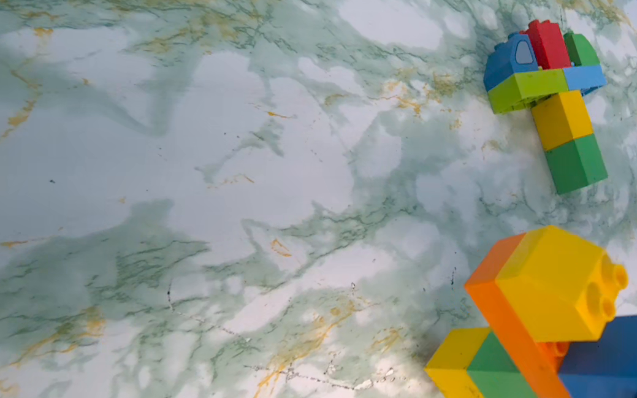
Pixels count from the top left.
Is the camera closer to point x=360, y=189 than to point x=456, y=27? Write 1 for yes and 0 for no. 1
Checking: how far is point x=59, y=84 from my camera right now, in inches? 8.8
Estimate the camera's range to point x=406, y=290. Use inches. 10.0
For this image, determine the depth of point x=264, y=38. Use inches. 10.4
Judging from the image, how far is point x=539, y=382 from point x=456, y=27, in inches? 10.5
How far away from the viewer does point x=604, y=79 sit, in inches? 13.3
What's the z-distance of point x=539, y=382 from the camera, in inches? 6.2
